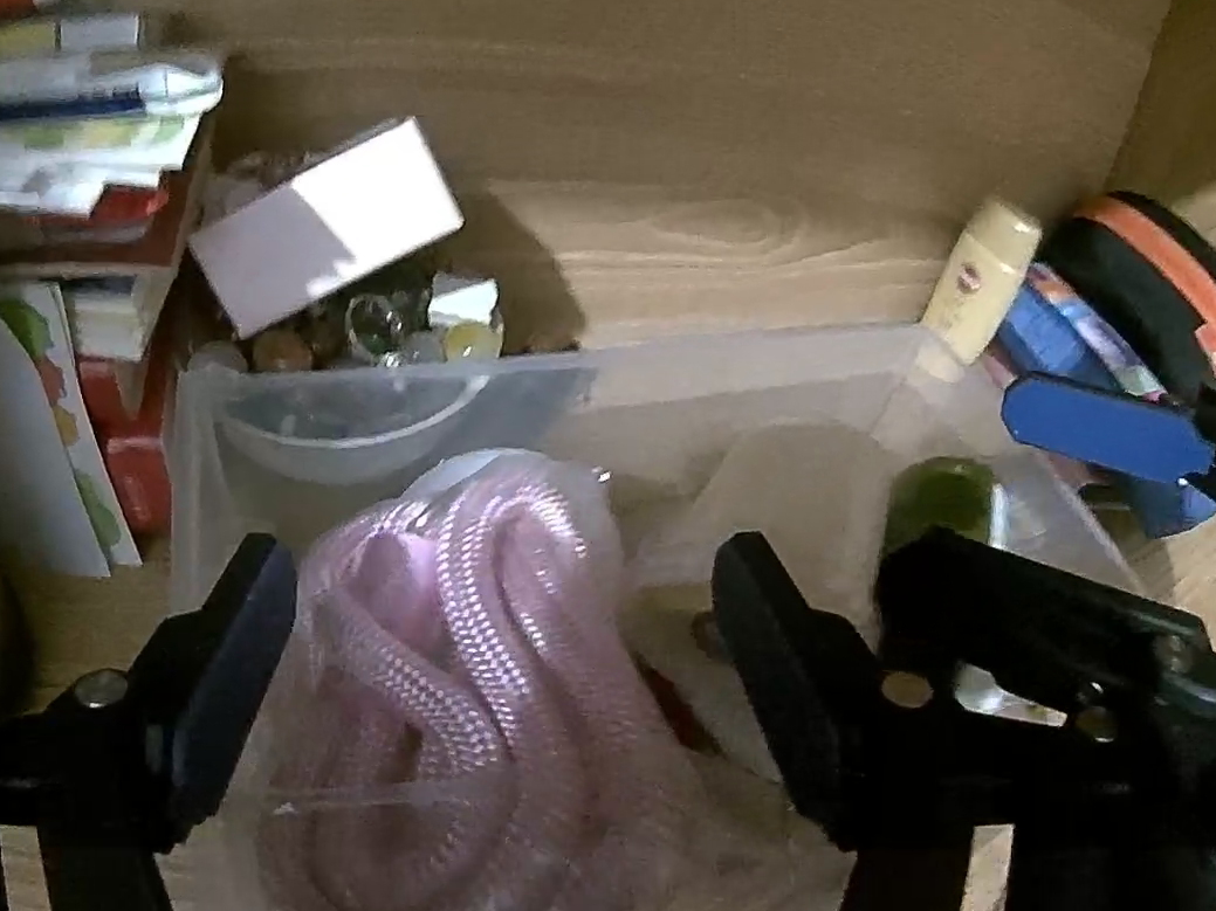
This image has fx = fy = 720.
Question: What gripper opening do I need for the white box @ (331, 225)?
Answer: 3.4 centimeters

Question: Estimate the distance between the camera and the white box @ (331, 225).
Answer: 19.0 centimeters

